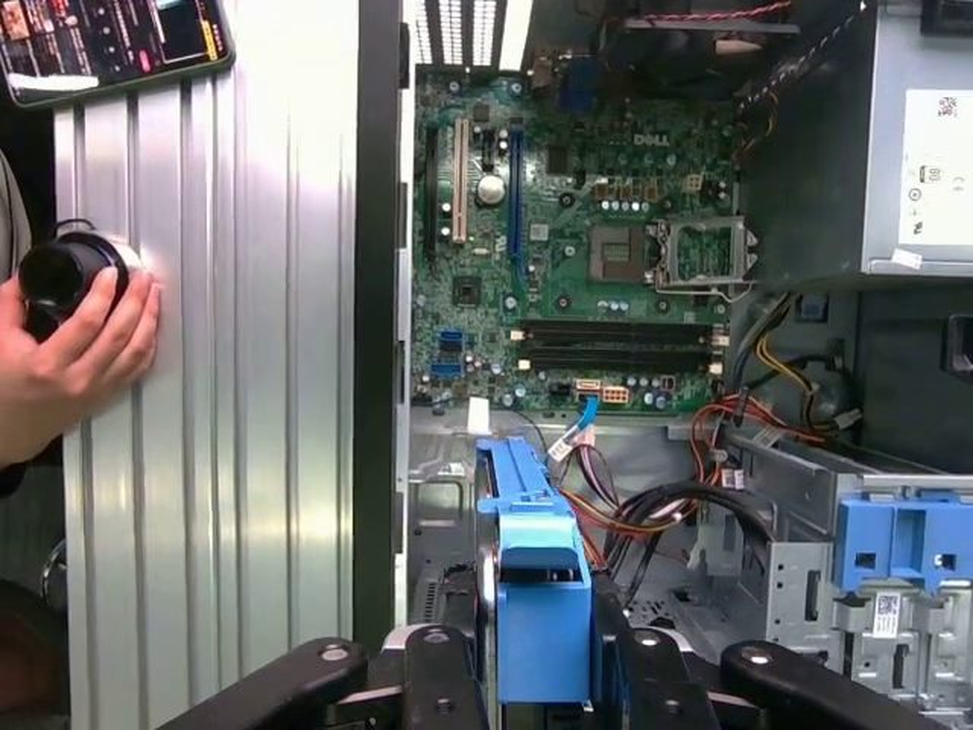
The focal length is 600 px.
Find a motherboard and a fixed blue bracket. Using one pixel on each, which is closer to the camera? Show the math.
Motherboard: pixel (579, 244), depth ≈ 44.5 cm
Fixed blue bracket: pixel (545, 578), depth ≈ 13.7 cm
Depths: 13.7 < 44.5
Closer: fixed blue bracket
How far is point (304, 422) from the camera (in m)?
0.47
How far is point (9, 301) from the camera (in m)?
0.41
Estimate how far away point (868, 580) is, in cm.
31.7
